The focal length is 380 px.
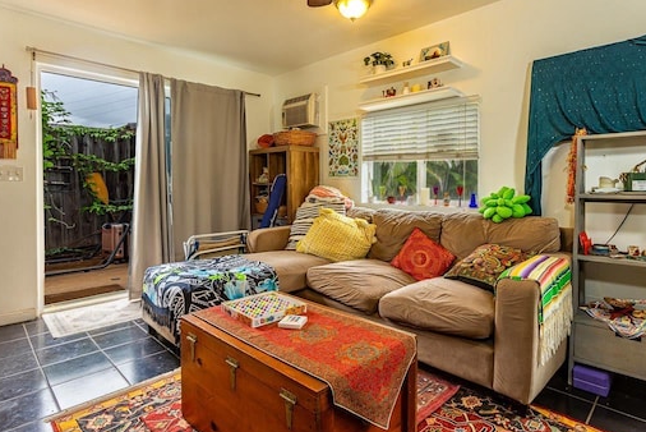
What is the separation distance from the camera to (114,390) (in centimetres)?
217

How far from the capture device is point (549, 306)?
1.77m

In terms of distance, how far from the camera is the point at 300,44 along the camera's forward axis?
3.63 m

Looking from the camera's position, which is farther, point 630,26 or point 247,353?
point 630,26

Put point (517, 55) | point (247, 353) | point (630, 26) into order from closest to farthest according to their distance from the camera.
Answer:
point (247, 353)
point (630, 26)
point (517, 55)

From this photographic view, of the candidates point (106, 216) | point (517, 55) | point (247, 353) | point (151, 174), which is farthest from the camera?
point (106, 216)

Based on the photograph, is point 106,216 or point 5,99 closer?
point 5,99

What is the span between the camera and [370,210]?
3.55m

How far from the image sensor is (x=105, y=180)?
5269 millimetres

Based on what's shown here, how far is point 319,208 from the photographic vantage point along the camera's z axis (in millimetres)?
3564

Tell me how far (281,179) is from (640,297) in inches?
122

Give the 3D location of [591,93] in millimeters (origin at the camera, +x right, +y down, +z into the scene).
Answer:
(1647, -747, 2202)

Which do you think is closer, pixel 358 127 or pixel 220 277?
pixel 220 277

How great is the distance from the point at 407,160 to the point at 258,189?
1959 millimetres

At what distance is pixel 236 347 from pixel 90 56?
322 centimetres

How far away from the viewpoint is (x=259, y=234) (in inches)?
139

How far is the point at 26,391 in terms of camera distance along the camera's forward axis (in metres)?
2.19

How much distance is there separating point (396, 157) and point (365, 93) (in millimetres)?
738

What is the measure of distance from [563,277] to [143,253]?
136 inches

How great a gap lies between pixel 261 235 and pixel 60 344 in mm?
1595

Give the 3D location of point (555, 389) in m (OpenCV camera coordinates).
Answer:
(1.28, 0.95, 2.05)

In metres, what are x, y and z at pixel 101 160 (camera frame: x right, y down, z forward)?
(-2.86, -0.73, 5.18)

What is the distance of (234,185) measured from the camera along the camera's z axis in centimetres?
432
